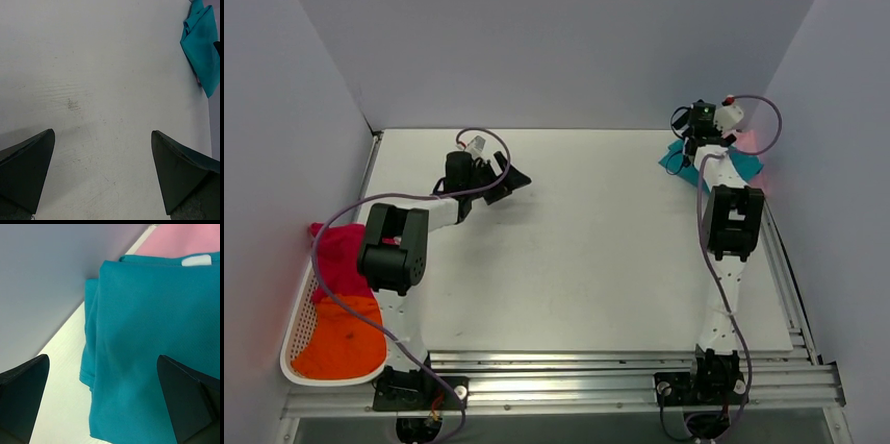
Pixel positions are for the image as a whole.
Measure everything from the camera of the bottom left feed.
Counting only the direction the gripper points, the pale pink t-shirt at <195, 238> is ahead of the jaw tips by 11.0 centimetres.
To reach the pale pink t-shirt at <195, 238>, the hand has to go right.
